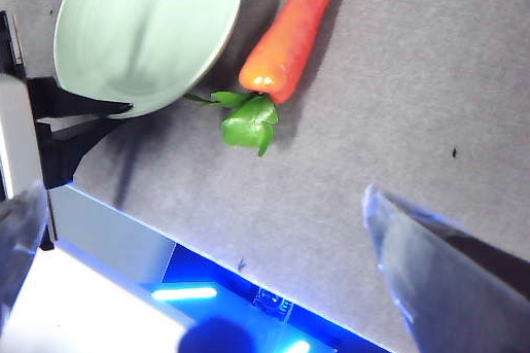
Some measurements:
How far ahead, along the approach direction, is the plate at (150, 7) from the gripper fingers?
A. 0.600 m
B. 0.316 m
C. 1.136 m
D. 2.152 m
B. 0.316 m
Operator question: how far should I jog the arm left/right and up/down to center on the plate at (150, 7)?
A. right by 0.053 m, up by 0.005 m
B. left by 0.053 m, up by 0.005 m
B. left by 0.053 m, up by 0.005 m
